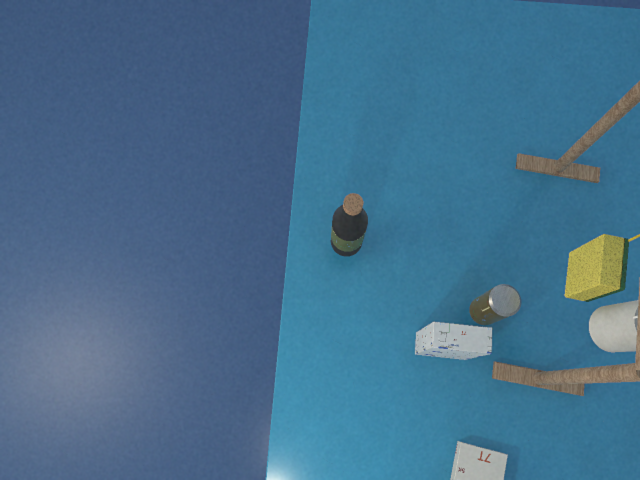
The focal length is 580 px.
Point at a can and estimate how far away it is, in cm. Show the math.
Position in the image: (495, 304)
Endpoints: (488, 291), (501, 318)
Apparent size = sqrt((501 - 488)**2 + (318 - 291)**2) = 30 px
Physical size ~ 4.7 cm
Distance = focal length * physical size / apparent size = 580 * 4.7 / 30 = 90.9 cm
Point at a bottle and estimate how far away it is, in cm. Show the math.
Position in the image: (349, 226)
Endpoints: (332, 223), (366, 226)
Apparent size = sqrt((366 - 332)**2 + (226 - 223)**2) = 34 px
Physical size ~ 5.7 cm
Distance = focal length * physical size / apparent size = 580 * 5.7 / 34 = 97.2 cm
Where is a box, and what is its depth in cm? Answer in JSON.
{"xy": [453, 341], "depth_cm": 88.7}
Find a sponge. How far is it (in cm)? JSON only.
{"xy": [597, 268], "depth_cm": 79.1}
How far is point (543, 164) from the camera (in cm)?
112.8
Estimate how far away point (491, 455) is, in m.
0.979
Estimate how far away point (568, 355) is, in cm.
104.7
